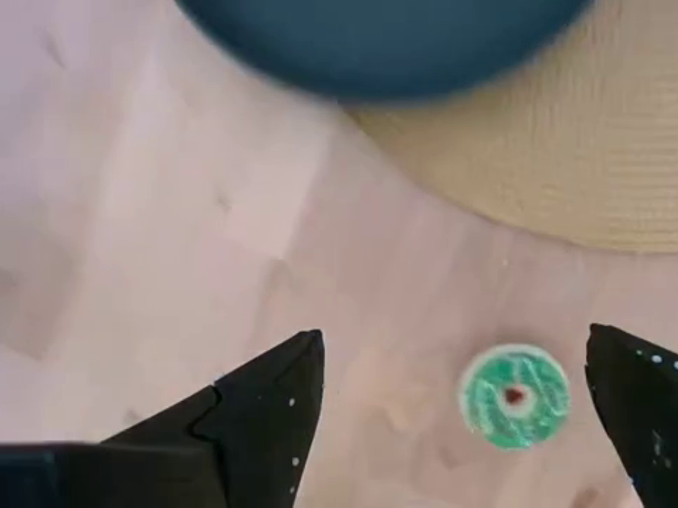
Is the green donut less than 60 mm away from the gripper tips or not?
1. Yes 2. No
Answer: 2. No
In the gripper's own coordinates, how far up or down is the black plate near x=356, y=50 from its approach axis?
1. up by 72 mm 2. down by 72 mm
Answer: 1. up by 72 mm
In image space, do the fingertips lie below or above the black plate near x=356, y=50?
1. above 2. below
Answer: 2. below
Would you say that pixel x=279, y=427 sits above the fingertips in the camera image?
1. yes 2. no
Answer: 2. no
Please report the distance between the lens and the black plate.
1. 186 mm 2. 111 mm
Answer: 1. 186 mm
